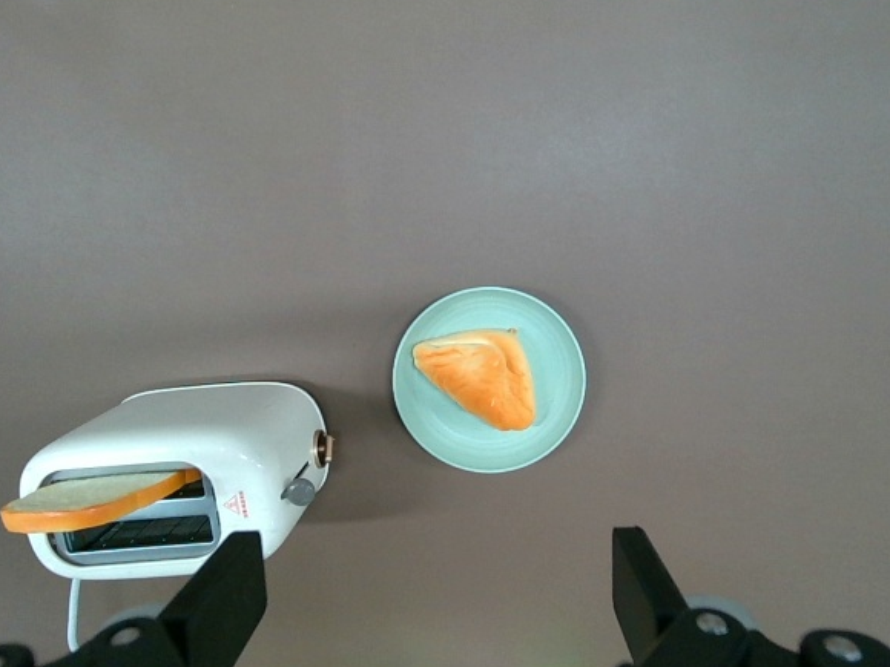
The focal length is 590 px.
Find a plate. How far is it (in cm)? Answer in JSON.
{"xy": [559, 370], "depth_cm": 62.5}
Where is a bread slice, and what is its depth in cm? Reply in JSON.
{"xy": [98, 499], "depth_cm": 43.4}
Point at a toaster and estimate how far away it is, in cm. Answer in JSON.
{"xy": [214, 425], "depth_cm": 50.3}
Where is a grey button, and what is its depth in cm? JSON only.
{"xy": [301, 489], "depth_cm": 50.5}
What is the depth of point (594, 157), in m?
0.597
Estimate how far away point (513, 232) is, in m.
0.611
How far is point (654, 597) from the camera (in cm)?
10.6
